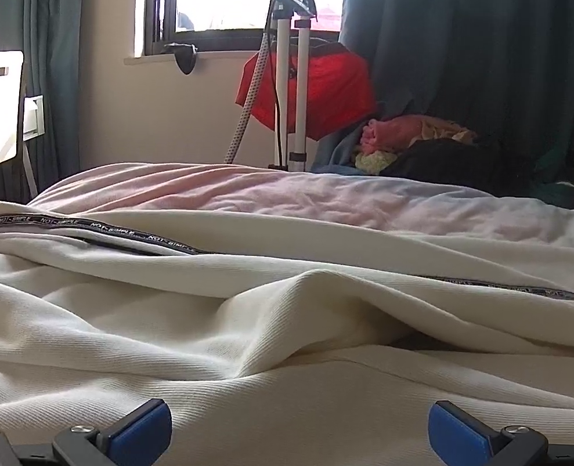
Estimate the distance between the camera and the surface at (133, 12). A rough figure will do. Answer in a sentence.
The depth is 1.5 meters.
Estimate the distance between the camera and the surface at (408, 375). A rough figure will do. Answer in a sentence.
It's roughly 0.2 meters from the lens.
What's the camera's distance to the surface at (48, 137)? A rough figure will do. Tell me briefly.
About 1.6 meters from the camera.
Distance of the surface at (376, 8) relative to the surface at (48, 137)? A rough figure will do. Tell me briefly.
1.4 meters or so.
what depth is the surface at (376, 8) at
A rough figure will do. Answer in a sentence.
The camera is 1.4 meters from the surface at (376, 8).
